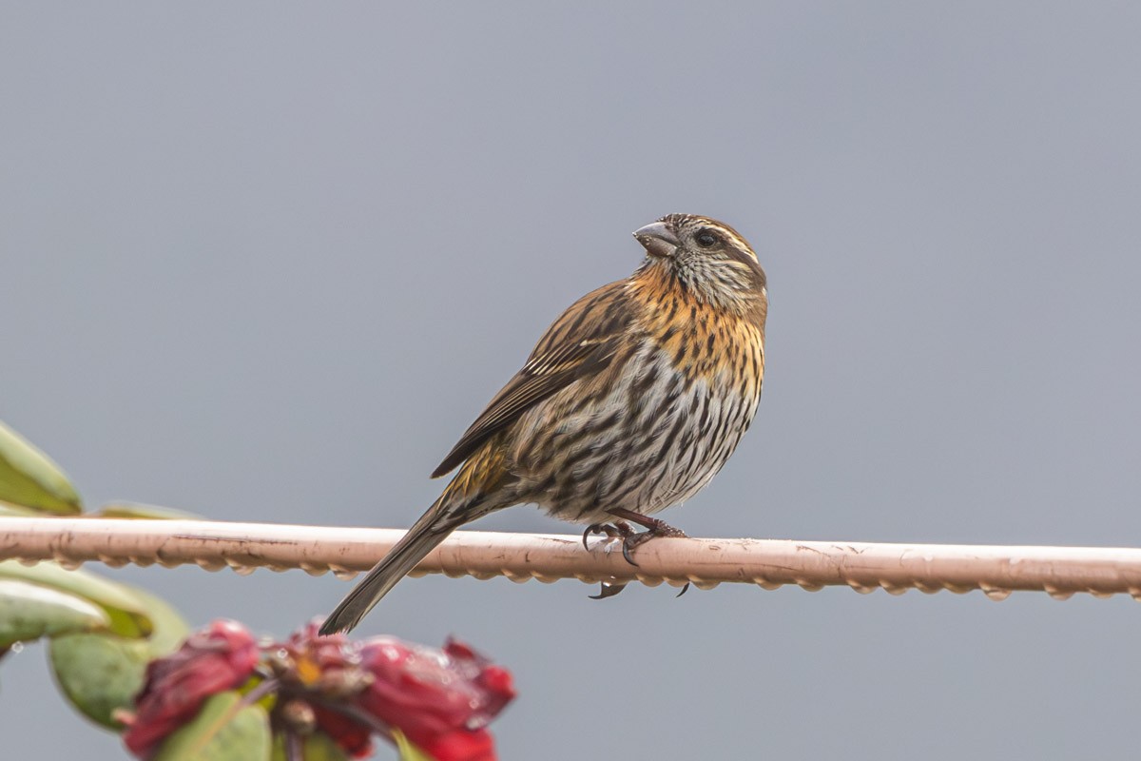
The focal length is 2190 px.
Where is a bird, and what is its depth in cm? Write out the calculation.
Position in the image: (610, 405)
Endpoints: (323, 631), (761, 268)
Apparent span = sqrt((761 - 323)**2 + (631 - 268)**2) = 569 px
True span ~ 13.7 cm
Depth = focal length * true span / apparent span = 2190 * 13.7 / 569 = 52.7 cm
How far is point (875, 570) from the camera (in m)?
0.32
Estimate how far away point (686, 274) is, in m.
0.55
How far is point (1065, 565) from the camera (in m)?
0.31
